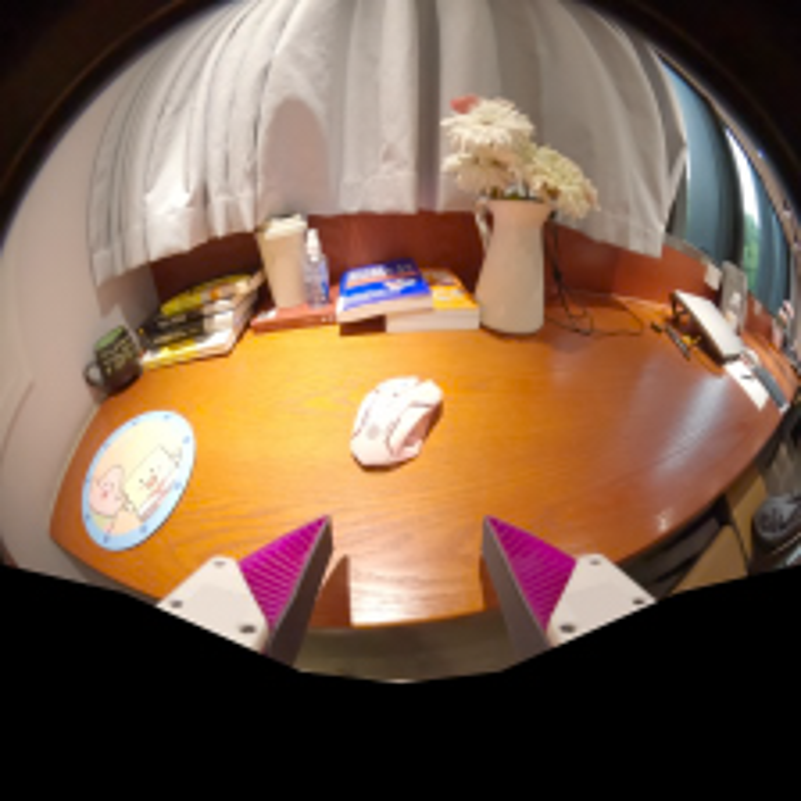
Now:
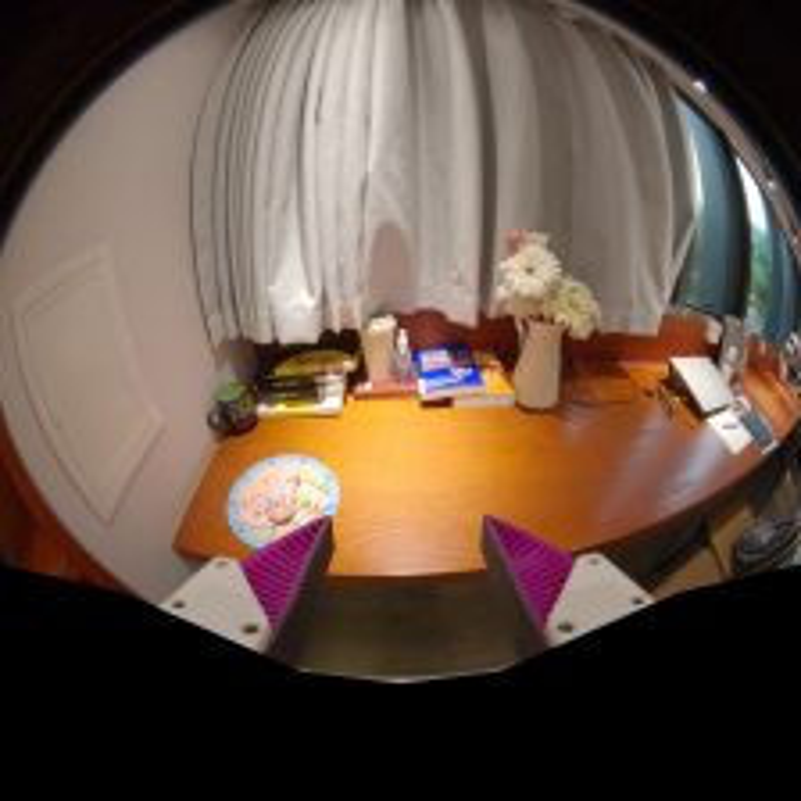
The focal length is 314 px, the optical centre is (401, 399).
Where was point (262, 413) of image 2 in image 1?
[146, 362]
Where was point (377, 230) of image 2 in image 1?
[276, 107]
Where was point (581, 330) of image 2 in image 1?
[571, 205]
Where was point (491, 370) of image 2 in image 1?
[445, 286]
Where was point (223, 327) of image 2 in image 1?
[110, 263]
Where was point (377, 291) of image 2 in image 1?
[277, 183]
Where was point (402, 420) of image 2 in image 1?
[313, 354]
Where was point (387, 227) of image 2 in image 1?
[292, 104]
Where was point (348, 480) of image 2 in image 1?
[211, 443]
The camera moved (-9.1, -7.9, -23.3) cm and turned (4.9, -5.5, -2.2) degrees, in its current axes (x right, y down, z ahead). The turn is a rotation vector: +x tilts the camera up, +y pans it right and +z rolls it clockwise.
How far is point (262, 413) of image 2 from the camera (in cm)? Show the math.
Same point in image 1: (146, 362)
Lens distortion: too large to triangulate
Estimated depth ≈ 71.1 cm
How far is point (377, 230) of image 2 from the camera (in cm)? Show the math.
Same point in image 1: (276, 107)
Lens distortion: too large to triangulate
Estimated depth ≈ 54.8 cm
